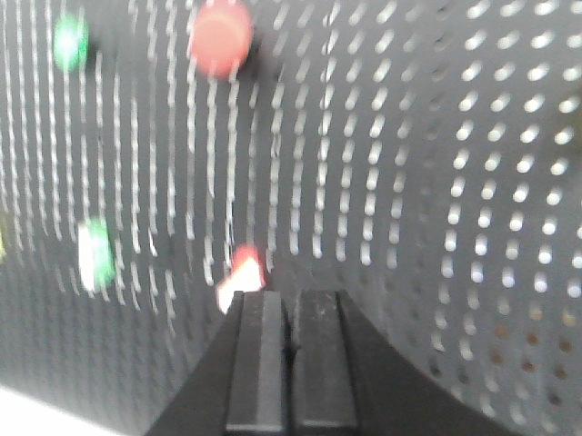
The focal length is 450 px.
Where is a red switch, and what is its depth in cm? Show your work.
Pixel: (221, 41)
Edges: (193, 33), (250, 43)
Apparent span = √((250 − 193)² + (43 − 33)²) = 58 px
Physical span ≈ 3.7 cm
Depth = focal length × physical span / apparent span = 450 × 3.7 / 58 = 28.7 cm
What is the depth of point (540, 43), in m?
0.23
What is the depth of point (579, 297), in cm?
24.2
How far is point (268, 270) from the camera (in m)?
0.31
